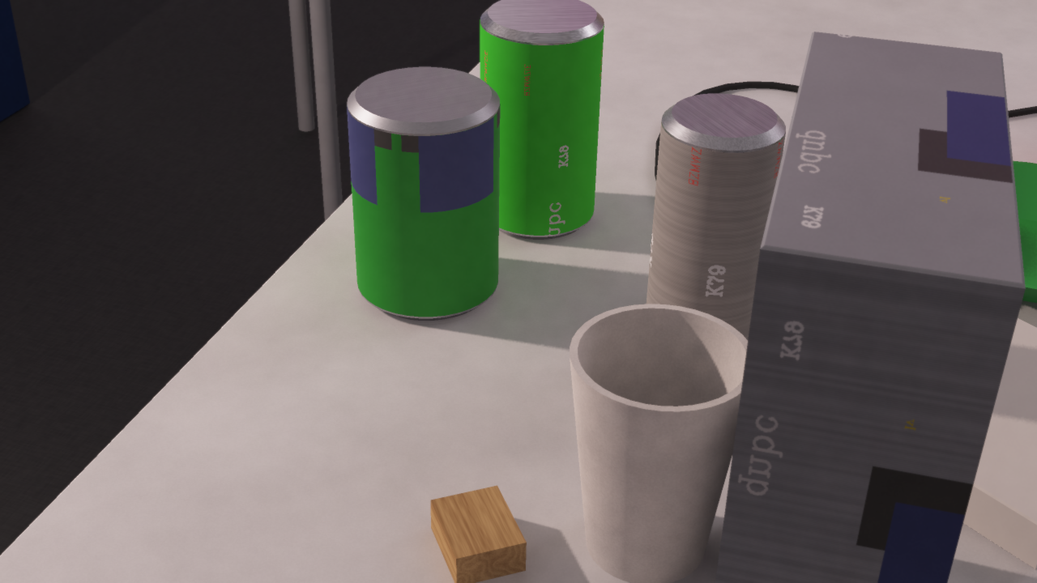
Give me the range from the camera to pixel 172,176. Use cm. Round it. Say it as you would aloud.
two hundred twelve centimetres
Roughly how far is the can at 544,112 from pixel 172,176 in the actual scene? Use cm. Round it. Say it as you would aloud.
one hundred fifty-four centimetres
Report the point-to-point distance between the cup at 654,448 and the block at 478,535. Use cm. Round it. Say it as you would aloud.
nine centimetres
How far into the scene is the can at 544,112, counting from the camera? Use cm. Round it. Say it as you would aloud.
sixty-nine centimetres
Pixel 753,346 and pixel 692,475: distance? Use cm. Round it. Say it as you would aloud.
sixteen centimetres
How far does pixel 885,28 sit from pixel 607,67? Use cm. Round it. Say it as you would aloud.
twenty-four centimetres
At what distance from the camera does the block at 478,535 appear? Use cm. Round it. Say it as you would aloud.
fifty-one centimetres
